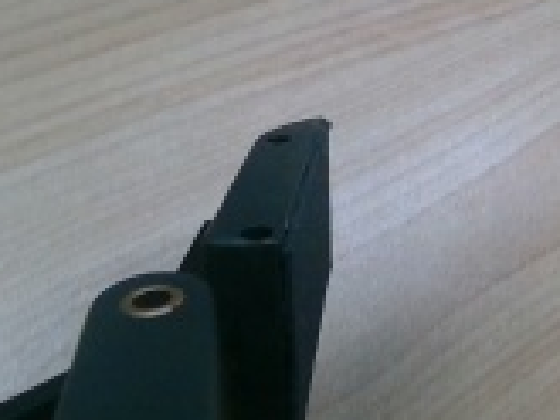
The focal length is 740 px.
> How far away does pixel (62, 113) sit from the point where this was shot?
15.1 cm.
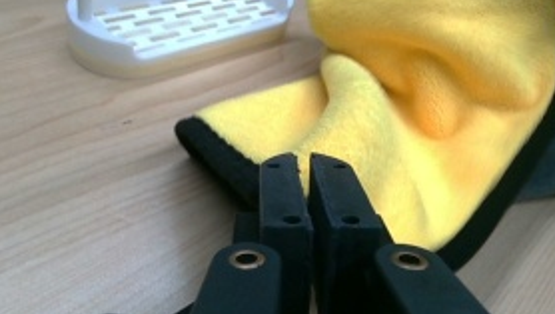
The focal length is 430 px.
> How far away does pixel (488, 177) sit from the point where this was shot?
21.1 cm.
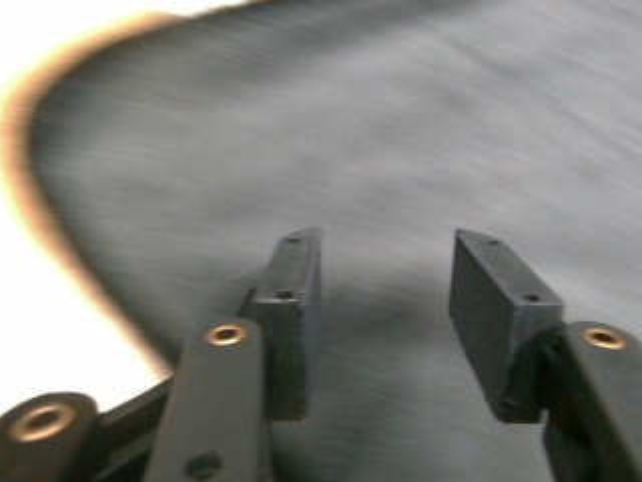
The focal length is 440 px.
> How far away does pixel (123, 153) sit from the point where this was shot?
15.6 cm.
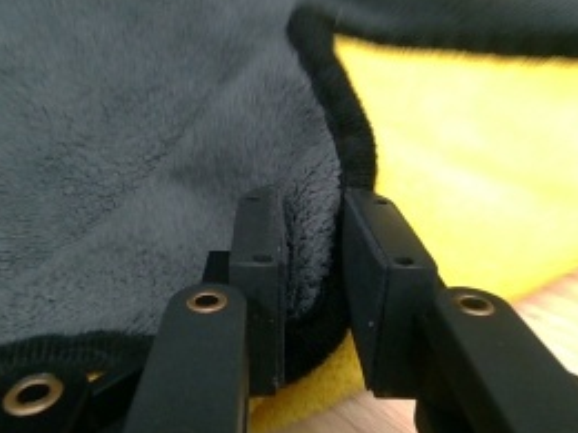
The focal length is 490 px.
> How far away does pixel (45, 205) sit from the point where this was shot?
13.7 cm.
